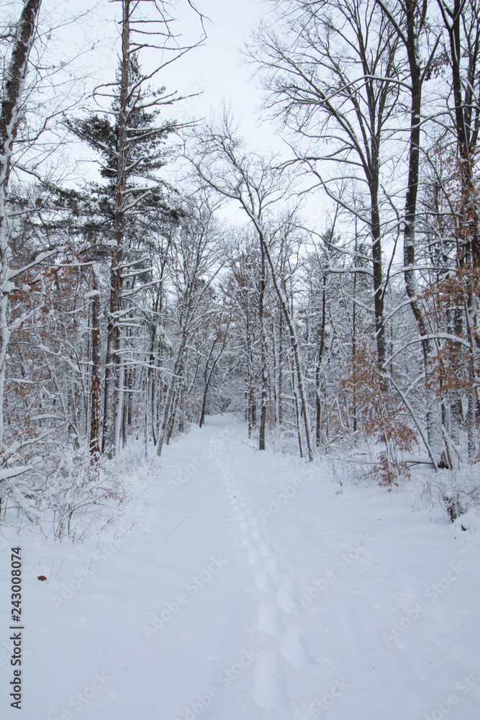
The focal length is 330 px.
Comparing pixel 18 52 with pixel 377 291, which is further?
pixel 377 291

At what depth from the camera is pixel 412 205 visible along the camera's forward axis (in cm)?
712

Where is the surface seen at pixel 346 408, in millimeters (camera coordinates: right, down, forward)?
(4957, 2261, 15406)

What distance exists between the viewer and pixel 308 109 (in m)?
8.69

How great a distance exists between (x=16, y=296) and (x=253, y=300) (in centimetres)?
1428

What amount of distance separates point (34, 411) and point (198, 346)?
20190 mm

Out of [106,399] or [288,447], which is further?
[288,447]

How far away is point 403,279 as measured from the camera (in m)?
7.64

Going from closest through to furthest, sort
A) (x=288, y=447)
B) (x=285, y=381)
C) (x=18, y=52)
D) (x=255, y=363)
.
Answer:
(x=18, y=52) < (x=288, y=447) < (x=255, y=363) < (x=285, y=381)

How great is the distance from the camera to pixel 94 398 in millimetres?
9539

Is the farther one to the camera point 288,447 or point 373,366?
point 288,447

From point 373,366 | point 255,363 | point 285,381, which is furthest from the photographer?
point 285,381

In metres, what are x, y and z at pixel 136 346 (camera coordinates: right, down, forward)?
(-7.78, -1.00, 24.86)

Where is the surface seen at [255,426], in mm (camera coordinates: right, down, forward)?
(1158, 4871, 24219)

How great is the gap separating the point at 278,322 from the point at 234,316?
5492mm

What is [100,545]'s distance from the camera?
3.85 m

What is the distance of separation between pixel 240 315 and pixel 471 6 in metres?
15.4

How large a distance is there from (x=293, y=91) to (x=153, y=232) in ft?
21.1

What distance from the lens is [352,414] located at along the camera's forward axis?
1298cm

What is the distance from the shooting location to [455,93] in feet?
20.3

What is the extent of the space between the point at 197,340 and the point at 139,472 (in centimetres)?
1772

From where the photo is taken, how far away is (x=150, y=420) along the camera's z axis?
23438 mm

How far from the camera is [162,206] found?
411 inches
